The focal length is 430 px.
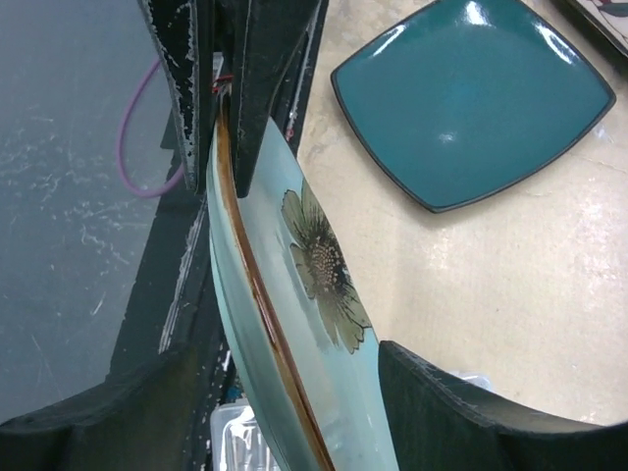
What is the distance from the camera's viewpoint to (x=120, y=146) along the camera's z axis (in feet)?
1.463

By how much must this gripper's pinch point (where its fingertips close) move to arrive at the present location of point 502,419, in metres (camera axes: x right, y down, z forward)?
(0.042, -0.007, -0.072)

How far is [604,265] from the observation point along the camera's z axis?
12.97 inches

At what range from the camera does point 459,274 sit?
0.349 meters

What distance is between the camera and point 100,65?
48.7cm

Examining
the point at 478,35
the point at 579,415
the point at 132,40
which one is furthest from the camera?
the point at 132,40

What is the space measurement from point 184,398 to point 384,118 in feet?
1.031

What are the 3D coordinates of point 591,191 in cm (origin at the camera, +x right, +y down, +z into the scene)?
(22.0, -3.5, 34.7)

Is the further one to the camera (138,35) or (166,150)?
(138,35)

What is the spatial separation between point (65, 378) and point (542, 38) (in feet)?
1.708

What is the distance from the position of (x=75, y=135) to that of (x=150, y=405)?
464mm

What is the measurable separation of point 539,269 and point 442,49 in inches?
8.21

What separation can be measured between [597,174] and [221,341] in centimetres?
33.8

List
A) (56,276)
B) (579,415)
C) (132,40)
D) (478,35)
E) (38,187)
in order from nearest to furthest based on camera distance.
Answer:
1. (579,415)
2. (478,35)
3. (56,276)
4. (38,187)
5. (132,40)

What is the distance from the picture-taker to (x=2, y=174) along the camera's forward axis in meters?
0.470

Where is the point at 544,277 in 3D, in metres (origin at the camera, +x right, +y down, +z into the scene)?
(0.177, 0.032, 0.336)

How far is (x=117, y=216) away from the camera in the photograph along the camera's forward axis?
0.422 meters

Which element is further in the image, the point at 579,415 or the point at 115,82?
the point at 115,82

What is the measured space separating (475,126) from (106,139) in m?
0.373

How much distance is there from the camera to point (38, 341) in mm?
399

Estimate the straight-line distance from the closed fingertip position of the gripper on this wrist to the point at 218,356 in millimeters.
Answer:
237

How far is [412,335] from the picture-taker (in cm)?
34.2

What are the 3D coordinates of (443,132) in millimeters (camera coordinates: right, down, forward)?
(108, -86, 365)

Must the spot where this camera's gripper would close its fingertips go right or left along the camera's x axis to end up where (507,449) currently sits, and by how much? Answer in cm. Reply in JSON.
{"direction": "right", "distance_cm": 3.7}

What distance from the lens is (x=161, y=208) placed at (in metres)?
0.413

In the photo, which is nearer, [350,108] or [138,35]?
[350,108]

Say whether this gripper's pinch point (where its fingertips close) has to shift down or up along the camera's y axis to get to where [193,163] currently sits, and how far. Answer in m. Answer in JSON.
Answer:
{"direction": "up", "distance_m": 0.058}
